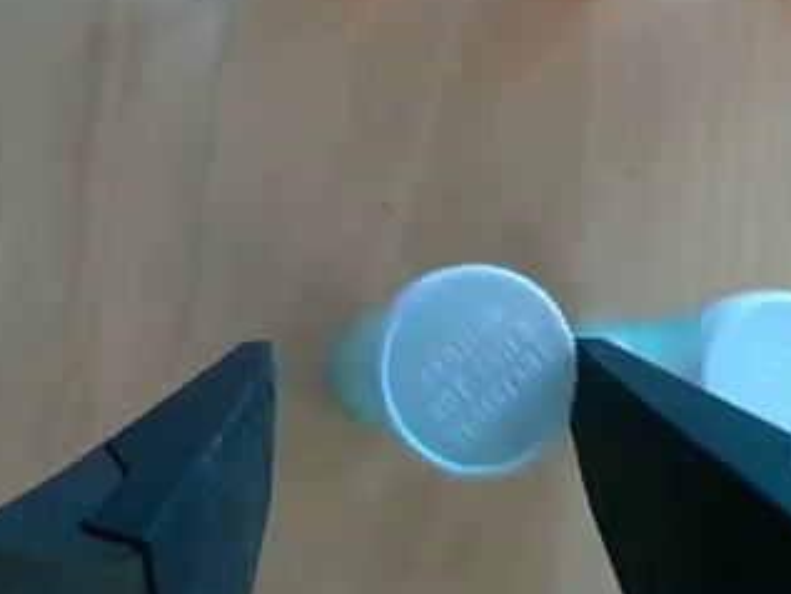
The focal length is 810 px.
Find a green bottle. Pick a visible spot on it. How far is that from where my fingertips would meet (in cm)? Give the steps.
Where the fingertips would meet: at (436, 371), depth ≈ 10.9 cm
Green bottle: at (475, 368), depth ≈ 10.2 cm
Forward = object depth − fingertip depth = 10.2 − 10.9 = -0.7 cm
Right of the fingertips ≈ 0.4 cm
Down from the fingertips ≈ -0.2 cm
Distance = √(forward² + right² + down²) = √((-0.7)² + 0.4² + (-0.2)²) = 0.8 cm
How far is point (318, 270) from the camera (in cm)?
16.2
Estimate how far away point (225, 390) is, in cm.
8.7
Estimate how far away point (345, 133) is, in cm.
16.8
